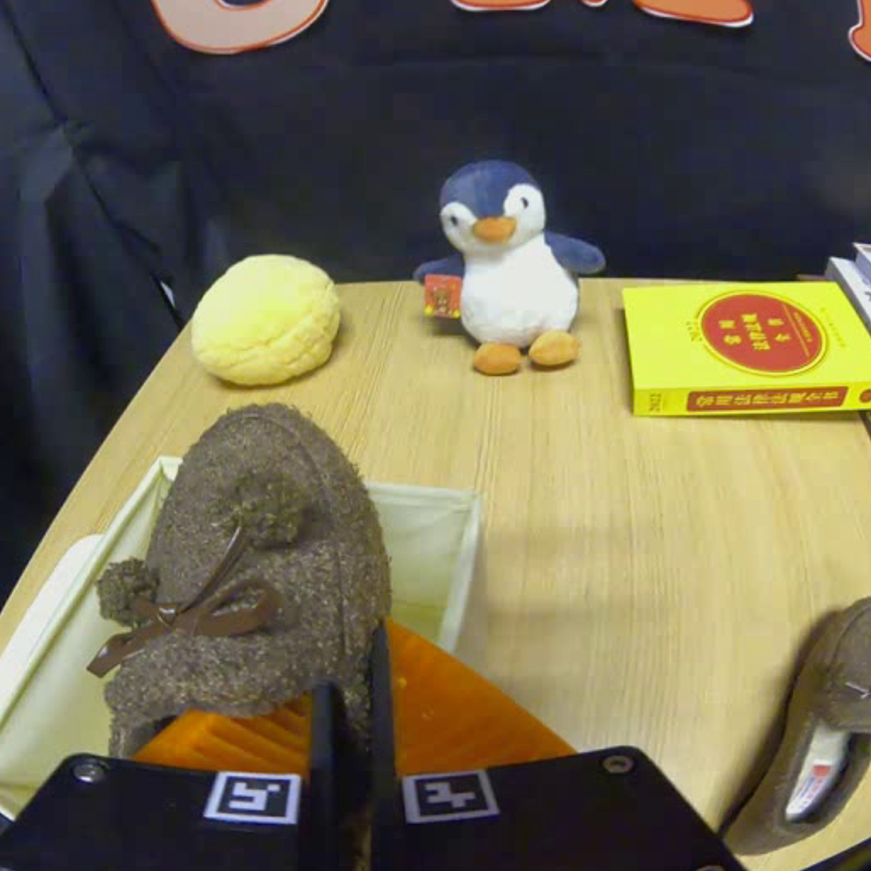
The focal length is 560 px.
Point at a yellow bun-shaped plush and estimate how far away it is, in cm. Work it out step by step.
Location: (265, 321)
Edges: (192, 321), (339, 321)
Apparent size = 339 − 192 = 147 px
True size ≈ 15.2 cm
Depth = focal length × true size ÷ apparent size = 560 × 15.2 ÷ 147 = 57.9 cm
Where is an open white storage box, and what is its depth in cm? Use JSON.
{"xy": [439, 541], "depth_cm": 27.0}
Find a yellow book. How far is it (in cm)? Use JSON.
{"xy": [749, 351], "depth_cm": 41.8}
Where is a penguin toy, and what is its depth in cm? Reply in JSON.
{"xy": [509, 271], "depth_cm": 49.6}
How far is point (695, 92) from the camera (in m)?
0.462
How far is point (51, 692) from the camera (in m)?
0.226
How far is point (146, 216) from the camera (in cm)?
88.1
